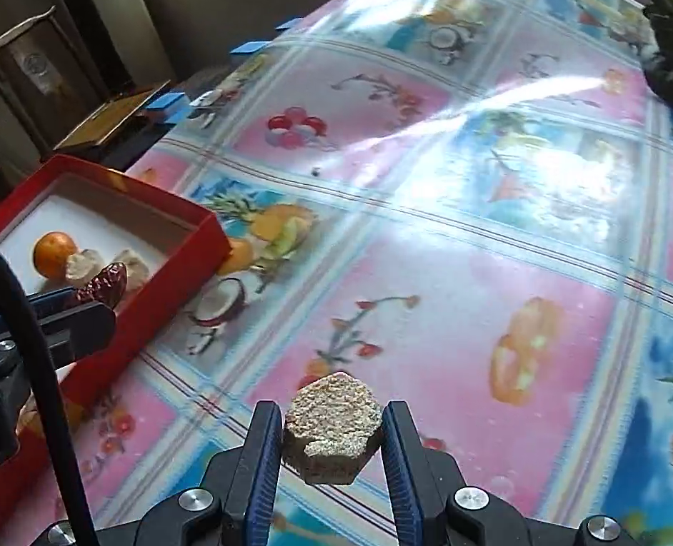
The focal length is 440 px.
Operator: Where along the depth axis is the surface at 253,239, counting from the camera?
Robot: 25.8 cm
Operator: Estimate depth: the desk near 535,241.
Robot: 20.8 cm
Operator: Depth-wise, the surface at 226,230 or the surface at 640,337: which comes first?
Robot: The surface at 640,337
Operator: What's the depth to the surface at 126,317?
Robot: 20.1 cm
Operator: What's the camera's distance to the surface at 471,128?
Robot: 28.8 cm
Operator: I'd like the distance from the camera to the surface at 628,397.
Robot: 14.4 cm
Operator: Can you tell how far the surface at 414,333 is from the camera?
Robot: 18.9 cm
